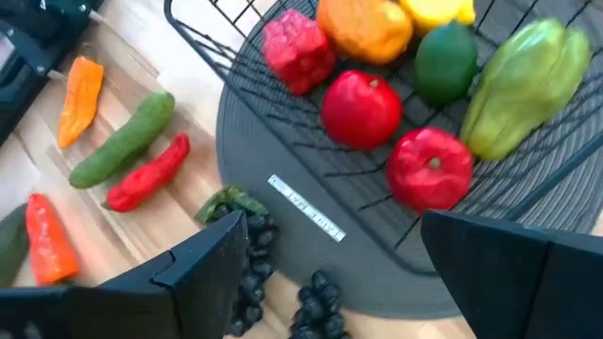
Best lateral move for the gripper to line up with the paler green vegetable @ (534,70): right.
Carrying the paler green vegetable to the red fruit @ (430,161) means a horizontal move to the left in the frame.
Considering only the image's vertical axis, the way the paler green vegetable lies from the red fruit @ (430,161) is up.
